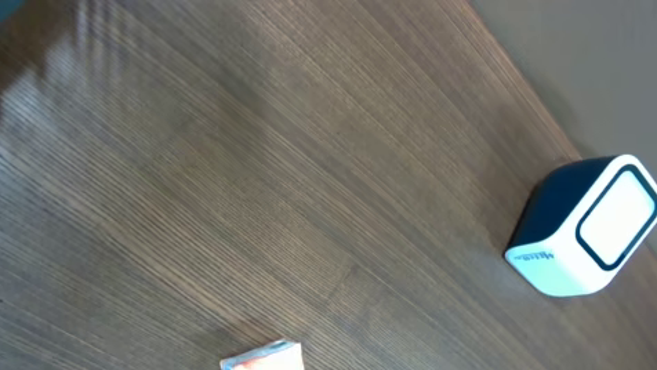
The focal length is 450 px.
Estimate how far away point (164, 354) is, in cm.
29.3
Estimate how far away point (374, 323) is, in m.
0.37
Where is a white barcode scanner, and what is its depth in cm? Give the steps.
Location: (592, 211)
Opposite edges: (534, 284), (634, 156)
Size in the image = √((634 − 534)² + (284 − 156)²) = 162 px
Actual size ≈ 14.4 cm
Depth = focal length × actual size ÷ size in the image = 450 × 14.4 ÷ 162 = 40.0 cm
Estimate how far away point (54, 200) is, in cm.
26.7
